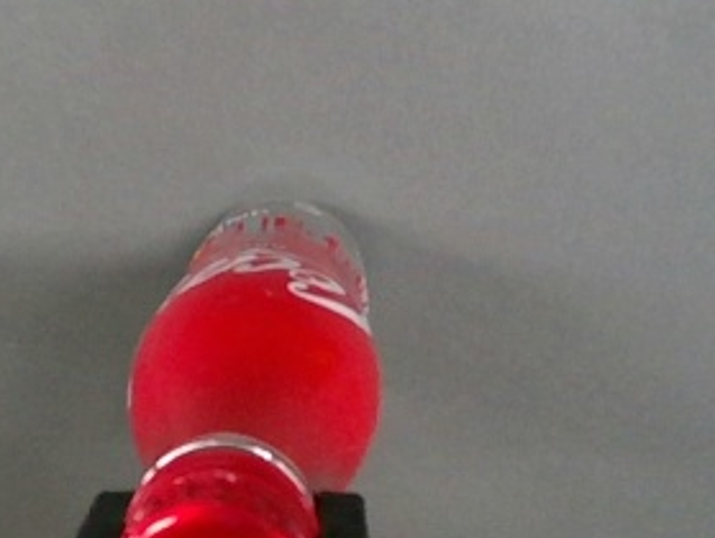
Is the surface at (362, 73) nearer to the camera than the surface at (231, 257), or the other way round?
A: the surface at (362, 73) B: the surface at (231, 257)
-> B
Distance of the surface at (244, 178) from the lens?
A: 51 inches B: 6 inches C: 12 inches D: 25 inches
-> C
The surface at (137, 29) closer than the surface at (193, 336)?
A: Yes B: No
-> B
